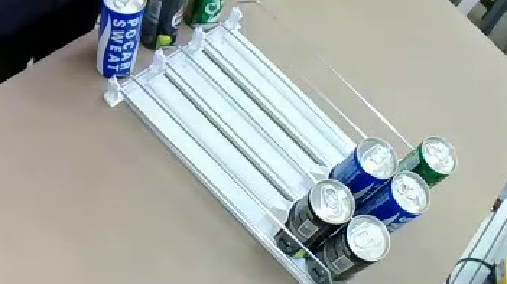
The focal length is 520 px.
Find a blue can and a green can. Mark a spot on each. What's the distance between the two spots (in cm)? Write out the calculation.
Blue can: pixel (370, 166), depth ~ 55.8 cm
Green can: pixel (434, 159), depth ~ 59.4 cm
Difference in the image plane ~ 8.5 cm
Depth difference = 59.4 - 55.8 = 3.6 cm
Distance = sqrt(difference in the image plane**2 + depth difference**2) = sqrt(8.5**2 + 3.6**2) = 9.2 cm
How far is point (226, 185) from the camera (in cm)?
64.6
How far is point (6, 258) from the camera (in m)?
0.527
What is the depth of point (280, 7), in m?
0.820
